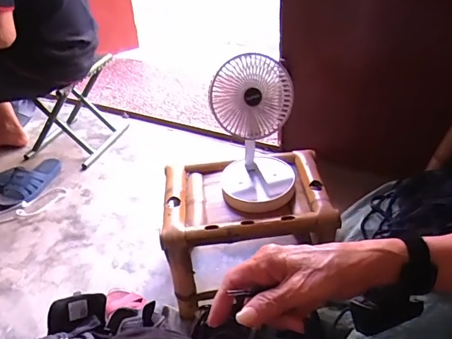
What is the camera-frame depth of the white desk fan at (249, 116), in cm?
82.5
